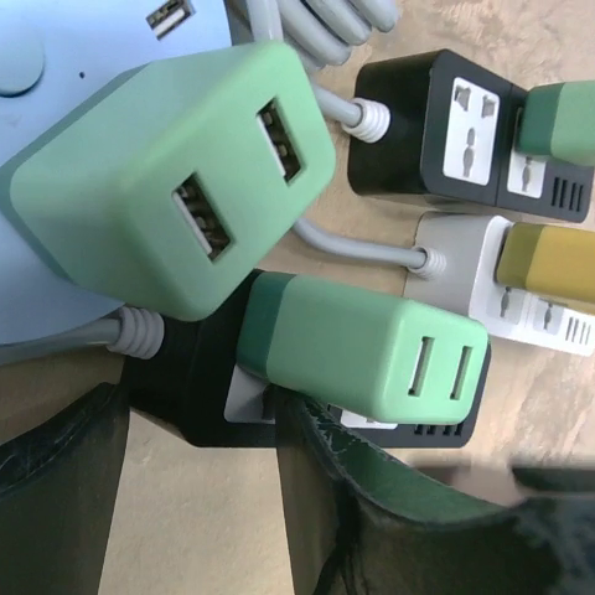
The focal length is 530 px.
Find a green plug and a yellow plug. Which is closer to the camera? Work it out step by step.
Green plug: at (361, 347), depth ≈ 10.9 cm
Yellow plug: at (590, 269), depth ≈ 19.3 cm
Compare the depths: 10.9 < 19.3
Closer to the camera: green plug
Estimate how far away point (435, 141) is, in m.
0.180
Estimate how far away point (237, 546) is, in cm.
19.4
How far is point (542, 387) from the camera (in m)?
0.351
